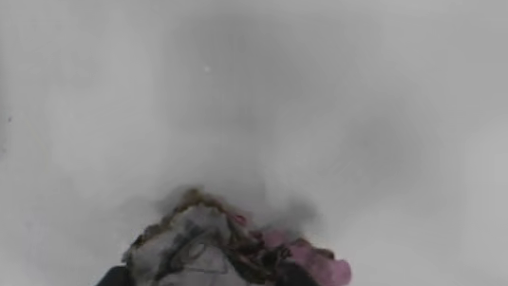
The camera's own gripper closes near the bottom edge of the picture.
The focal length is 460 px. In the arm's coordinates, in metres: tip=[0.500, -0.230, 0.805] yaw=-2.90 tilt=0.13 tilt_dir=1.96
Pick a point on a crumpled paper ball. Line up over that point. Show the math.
Crumpled paper ball: pixel (204, 255)
Spot straight below the gripper: (201, 278)
Gap right in the image ≈ 0.000 m
Gap up in the image ≈ 0.011 m
Image right, in the arm's axes = (cos(yaw), sin(yaw)) = (cos(-2.90), sin(-2.90)) = (-0.971, -0.239)
Image up, in the arm's axes = (-sin(yaw), cos(yaw)) = (0.239, -0.971)
Move = gap right × image right + gap up × image up = 0.000 × (-0.971, -0.239) + 0.011 × (0.239, -0.971) = (0.003, -0.011) m
Target = tip + move = (0.500, -0.230) + (0.003, -0.011) = (0.503, -0.241) m
Length of the move = √(0.003² + (-0.011)²) = 0.011 m
Lined up to begin with (within 0.02 m)? 0.011 < 0.02, so yes
